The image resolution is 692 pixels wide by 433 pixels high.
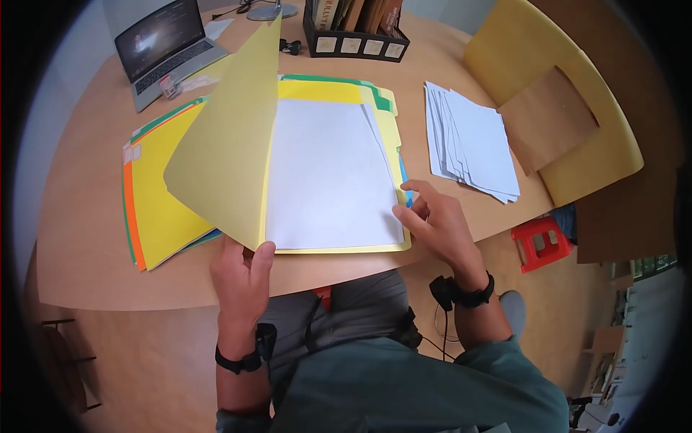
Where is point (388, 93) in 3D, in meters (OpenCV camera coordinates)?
(0.086, -0.298, 0.462)

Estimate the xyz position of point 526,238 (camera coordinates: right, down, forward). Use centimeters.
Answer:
(147.7, 16.6, 145.1)

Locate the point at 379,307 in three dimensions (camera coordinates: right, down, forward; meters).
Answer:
(0.066, 0.211, 0.498)

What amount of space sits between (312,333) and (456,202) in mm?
371

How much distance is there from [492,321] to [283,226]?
36.9cm

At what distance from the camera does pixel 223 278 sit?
0.738ft

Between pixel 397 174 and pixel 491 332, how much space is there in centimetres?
32.6

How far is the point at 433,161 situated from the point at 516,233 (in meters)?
1.631

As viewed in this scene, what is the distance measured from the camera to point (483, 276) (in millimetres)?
286

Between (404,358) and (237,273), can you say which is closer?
(237,273)

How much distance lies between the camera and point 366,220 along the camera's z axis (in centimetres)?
33.1

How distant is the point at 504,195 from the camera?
1.526 ft

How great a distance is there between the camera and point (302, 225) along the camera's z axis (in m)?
0.310

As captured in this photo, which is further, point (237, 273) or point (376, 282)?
point (376, 282)

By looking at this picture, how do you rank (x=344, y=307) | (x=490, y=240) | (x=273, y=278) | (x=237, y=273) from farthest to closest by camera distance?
(x=490, y=240) > (x=344, y=307) > (x=273, y=278) > (x=237, y=273)

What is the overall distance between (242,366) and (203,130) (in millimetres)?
381

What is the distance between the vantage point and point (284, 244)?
11.72 inches

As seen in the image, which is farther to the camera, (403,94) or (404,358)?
(403,94)

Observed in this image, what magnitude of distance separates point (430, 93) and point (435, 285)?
50.6 cm

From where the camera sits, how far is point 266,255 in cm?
23.6

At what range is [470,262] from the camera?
0.916 feet

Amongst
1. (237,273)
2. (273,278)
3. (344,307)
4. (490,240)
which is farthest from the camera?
(490,240)

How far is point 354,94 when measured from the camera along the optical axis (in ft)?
1.392
